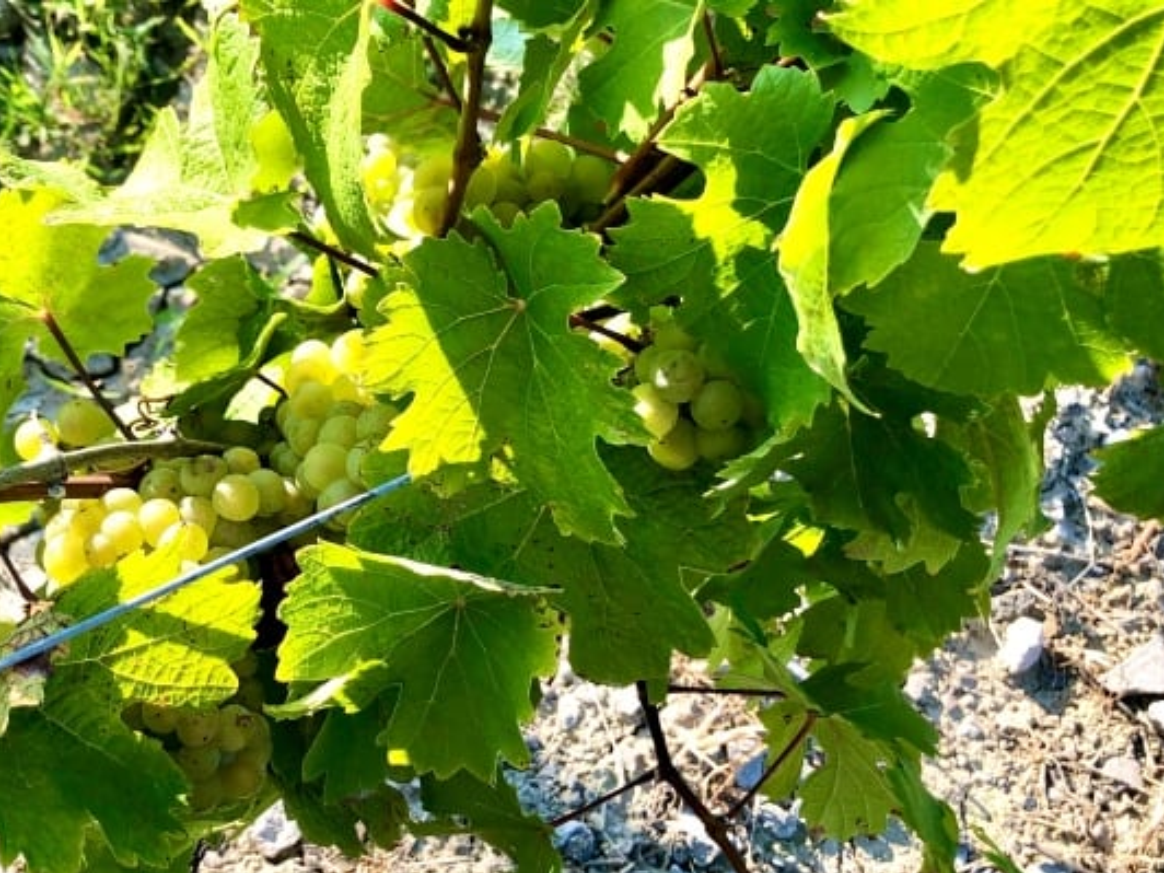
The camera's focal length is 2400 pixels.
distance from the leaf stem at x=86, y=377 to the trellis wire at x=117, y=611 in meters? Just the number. 0.19
